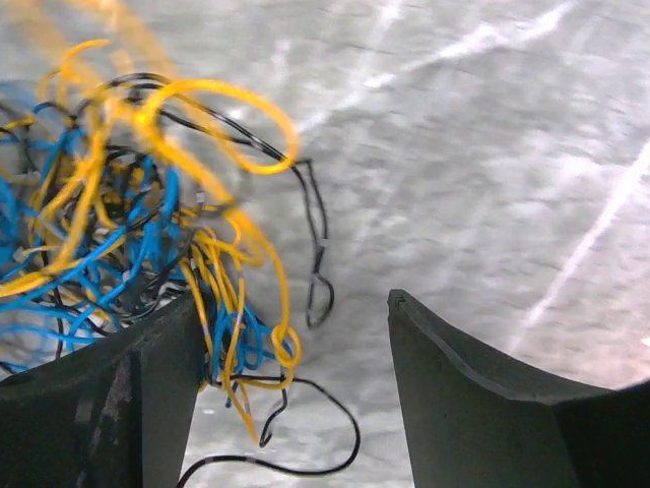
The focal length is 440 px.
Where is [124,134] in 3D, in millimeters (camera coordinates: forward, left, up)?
(136, 63, 34)

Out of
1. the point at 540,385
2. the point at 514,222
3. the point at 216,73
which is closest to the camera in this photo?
the point at 540,385

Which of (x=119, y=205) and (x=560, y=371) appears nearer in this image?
(x=119, y=205)

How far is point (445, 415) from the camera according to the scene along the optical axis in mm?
82

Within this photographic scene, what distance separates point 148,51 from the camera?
0.133 m

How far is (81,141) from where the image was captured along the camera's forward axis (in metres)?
0.135

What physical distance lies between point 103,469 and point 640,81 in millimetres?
191

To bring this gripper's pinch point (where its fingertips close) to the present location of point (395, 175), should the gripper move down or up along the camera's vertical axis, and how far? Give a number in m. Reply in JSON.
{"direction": "up", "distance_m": 0.041}

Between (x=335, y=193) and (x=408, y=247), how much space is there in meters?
0.033

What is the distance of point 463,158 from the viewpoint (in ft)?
0.498

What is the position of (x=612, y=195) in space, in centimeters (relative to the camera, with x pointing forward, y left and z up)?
(16.1, -10.4, 1.8)

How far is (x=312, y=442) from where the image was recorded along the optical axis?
6.68 inches

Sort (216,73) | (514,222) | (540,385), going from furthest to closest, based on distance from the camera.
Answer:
(514,222)
(216,73)
(540,385)

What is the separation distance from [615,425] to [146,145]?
136 millimetres

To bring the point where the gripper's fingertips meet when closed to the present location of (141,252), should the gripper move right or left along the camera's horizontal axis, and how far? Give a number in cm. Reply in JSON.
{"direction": "left", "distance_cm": 4.7}

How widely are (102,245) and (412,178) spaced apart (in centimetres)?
10.2

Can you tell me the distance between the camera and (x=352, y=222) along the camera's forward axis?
0.500 ft

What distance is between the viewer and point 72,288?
0.140m

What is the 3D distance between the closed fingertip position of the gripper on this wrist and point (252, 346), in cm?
2.5

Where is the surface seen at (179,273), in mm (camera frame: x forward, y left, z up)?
(143, 48, -10)

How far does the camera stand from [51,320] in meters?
0.148

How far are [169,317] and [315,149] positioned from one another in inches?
2.78

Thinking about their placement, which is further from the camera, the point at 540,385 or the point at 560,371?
the point at 560,371

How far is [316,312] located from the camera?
0.158 meters

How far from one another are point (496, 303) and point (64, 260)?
0.149m

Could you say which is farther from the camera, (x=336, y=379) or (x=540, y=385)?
(x=336, y=379)

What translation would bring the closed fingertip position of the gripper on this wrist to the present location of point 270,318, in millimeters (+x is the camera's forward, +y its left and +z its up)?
(8, 10, -9)
